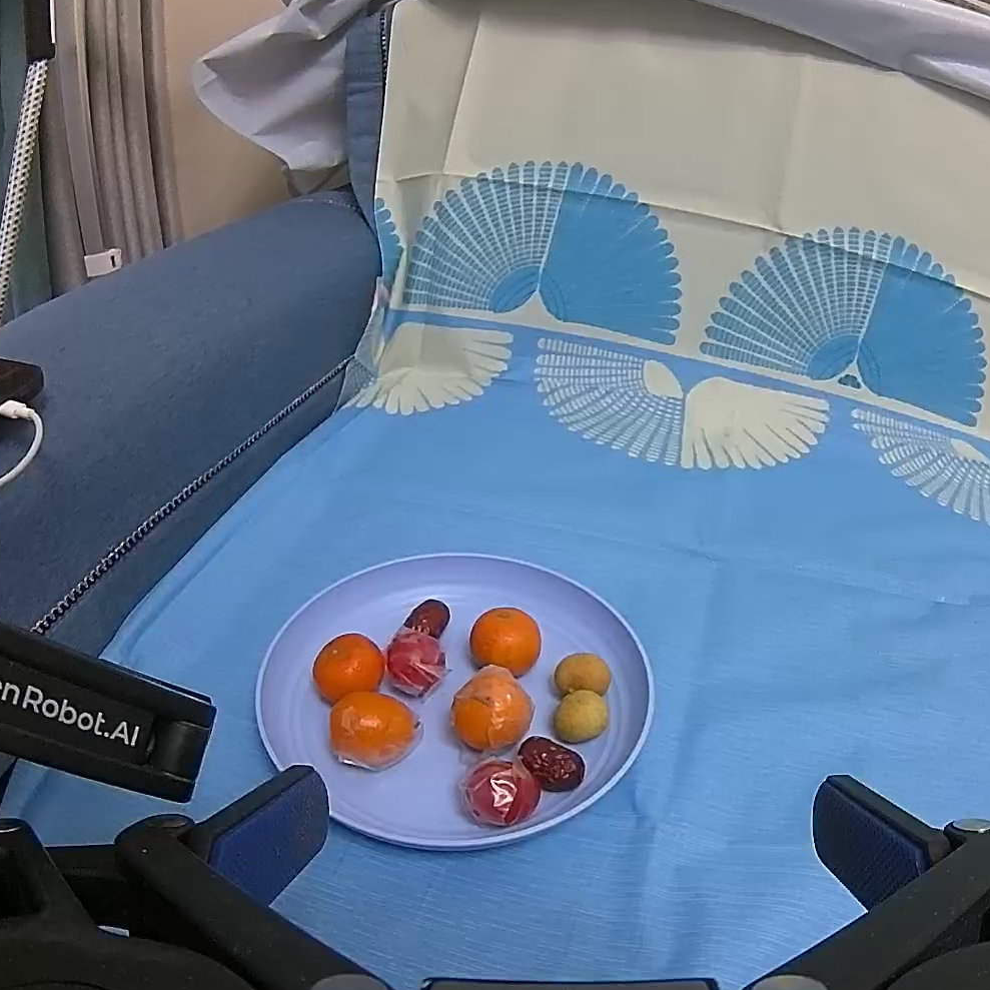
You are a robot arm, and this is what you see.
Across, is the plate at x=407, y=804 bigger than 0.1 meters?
Yes.
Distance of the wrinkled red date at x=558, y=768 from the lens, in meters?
0.339 meters.
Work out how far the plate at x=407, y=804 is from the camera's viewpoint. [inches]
13.1 inches.
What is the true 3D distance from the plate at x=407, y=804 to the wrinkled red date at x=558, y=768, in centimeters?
7.2 centimeters.
